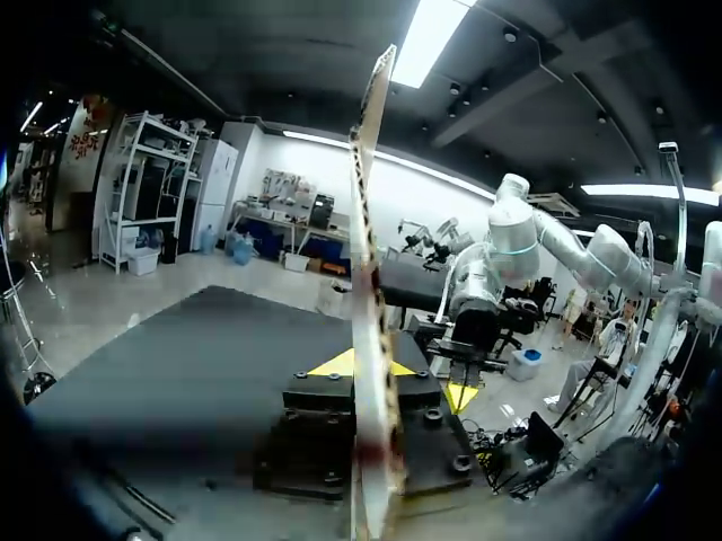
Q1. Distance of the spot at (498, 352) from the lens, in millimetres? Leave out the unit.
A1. 2130

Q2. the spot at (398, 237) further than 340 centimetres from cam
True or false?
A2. True

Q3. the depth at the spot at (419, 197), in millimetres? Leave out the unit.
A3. 4948

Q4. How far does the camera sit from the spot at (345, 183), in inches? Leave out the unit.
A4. 188.1

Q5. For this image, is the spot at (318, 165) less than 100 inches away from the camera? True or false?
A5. False

